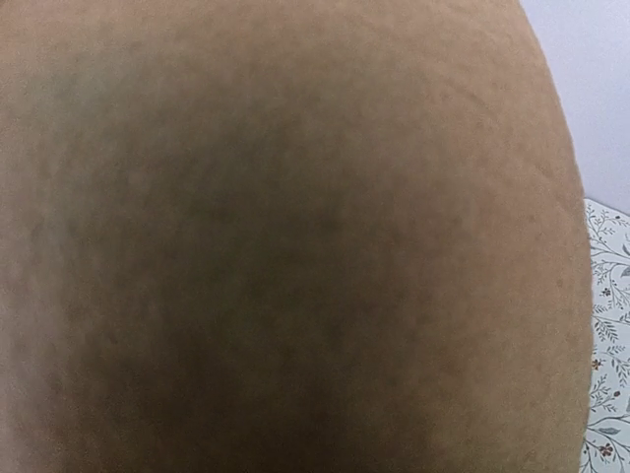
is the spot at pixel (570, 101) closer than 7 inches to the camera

No

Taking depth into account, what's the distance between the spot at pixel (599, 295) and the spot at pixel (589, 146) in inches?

9.8 inches

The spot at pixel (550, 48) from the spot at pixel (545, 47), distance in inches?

0.3 inches

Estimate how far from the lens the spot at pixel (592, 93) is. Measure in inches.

14.2 inches

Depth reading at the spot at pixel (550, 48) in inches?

14.9 inches

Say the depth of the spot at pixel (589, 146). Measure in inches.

16.4 inches

